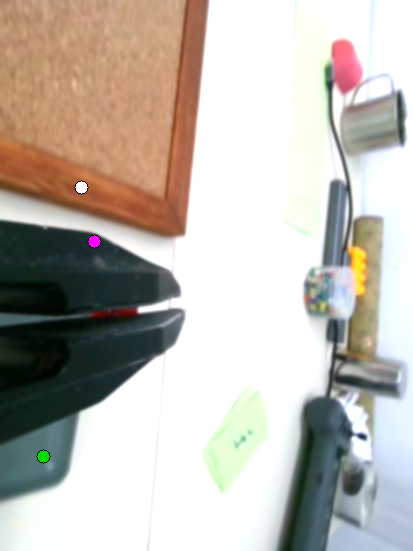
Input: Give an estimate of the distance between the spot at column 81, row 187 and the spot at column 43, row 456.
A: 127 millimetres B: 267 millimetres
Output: A
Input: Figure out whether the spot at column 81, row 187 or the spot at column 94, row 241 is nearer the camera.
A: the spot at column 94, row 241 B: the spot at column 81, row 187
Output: A
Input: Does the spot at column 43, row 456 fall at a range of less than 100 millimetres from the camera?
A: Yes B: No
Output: B
